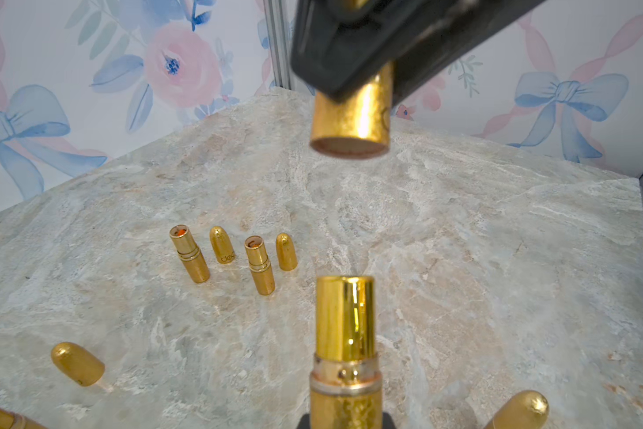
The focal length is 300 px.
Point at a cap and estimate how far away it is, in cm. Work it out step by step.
Pixel: (349, 117)
Opposite edges: (314, 108), (390, 111)
Span in pixels = √((390 - 314)² + (111 - 108)²) = 76 px
True span ≈ 1.8 cm
Depth = focal length × true span / span in pixels = 300 × 1.8 / 76 = 7.1 cm
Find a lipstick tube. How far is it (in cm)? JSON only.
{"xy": [345, 348], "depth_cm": 7.1}
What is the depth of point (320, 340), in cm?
7.4
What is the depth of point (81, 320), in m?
0.278
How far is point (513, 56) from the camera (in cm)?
47.5
